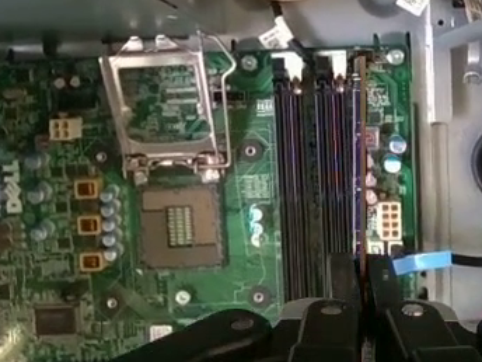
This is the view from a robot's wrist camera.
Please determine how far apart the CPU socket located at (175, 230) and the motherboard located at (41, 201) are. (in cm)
~6.7 cm
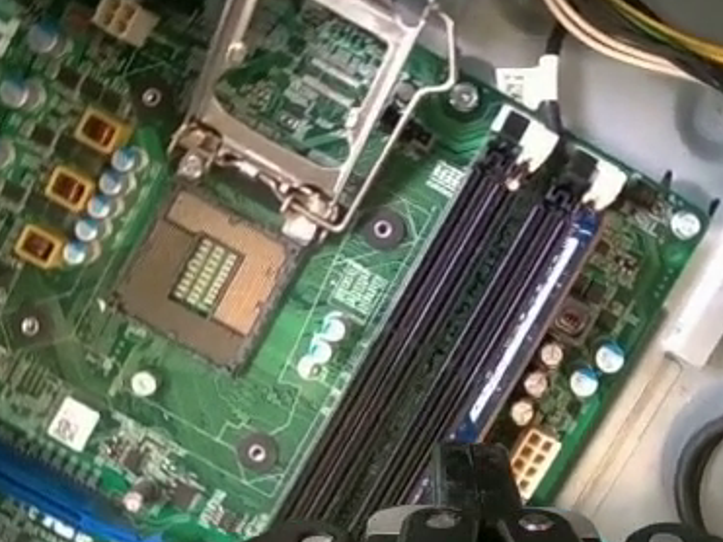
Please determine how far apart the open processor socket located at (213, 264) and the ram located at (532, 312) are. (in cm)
~9.1 cm
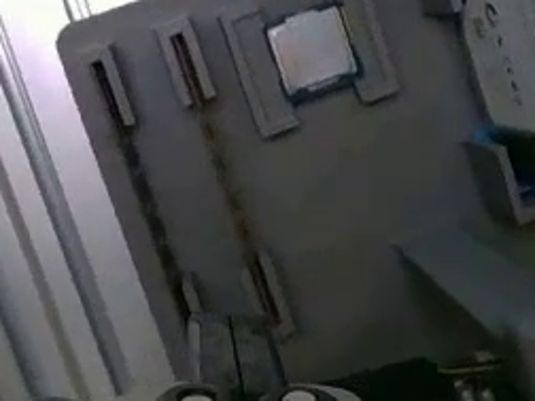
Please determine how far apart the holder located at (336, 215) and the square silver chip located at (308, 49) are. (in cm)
~7.7 cm
